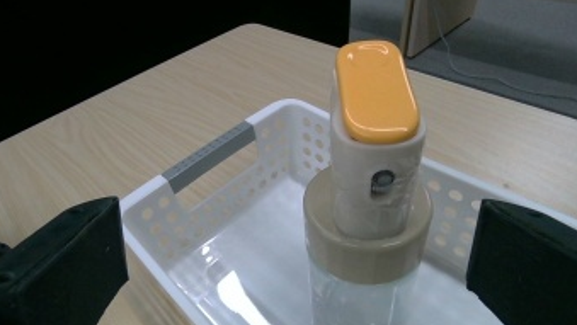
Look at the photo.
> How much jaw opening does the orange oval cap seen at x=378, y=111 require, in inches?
1.0
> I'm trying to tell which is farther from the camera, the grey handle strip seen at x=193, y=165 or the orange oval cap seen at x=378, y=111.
grey handle strip
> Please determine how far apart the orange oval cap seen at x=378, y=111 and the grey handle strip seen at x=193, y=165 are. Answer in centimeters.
16.1
